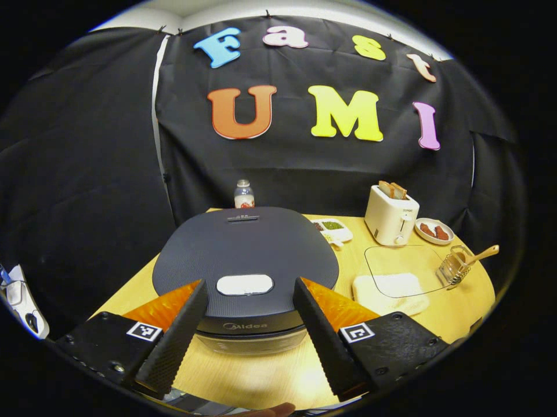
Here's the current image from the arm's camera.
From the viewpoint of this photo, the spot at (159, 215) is 83 cm away.
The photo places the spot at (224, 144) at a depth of 77 cm.
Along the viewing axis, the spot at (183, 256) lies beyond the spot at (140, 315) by 12 cm.
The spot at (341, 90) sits 67 cm from the camera.
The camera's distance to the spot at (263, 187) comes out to 85 cm.
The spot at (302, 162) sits 81 cm from the camera.
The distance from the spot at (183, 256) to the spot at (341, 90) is 94 cm.
